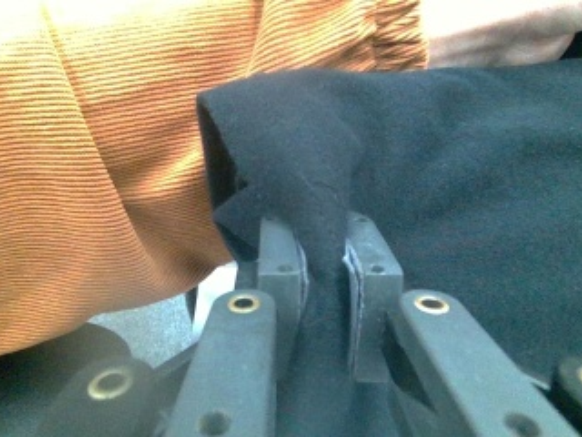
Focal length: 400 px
What's the depth of point 337,172 in this frame (inches)?
Answer: 4.3
what's the real distance point 344,48 to point 517,206
I need it in inches.
Answer: 3.4
What depth would a depth sensor at the camera report for point 517,206 (inches)?
Answer: 5.4
